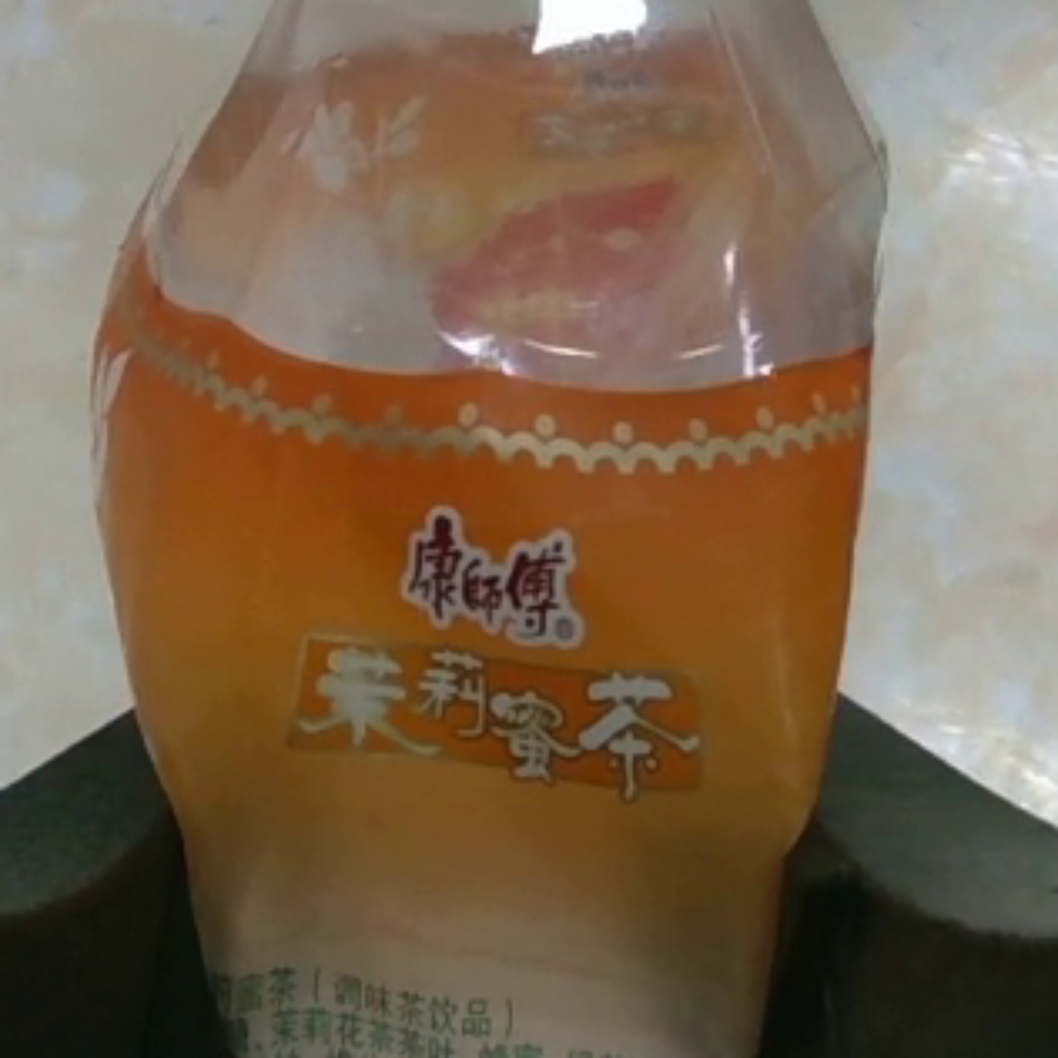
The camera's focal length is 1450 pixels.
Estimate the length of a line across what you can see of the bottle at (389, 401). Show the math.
True span: about 4.8 cm
Edge pixels: (95, 401), (865, 401)
Apparent span = 865 - 95 = 770 px
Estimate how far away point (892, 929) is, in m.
0.061
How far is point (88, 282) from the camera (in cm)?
31.1
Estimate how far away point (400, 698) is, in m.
0.080
